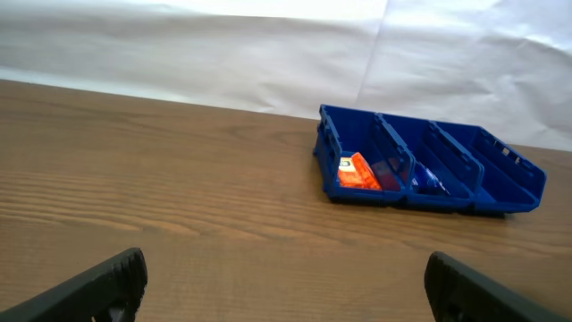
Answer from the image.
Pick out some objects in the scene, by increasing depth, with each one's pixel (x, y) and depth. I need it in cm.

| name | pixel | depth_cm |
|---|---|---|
| blue plastic bin | [479, 172] | 38.1 |
| blue snack packet | [424, 182] | 41.7 |
| orange snack packet | [354, 172] | 42.8 |

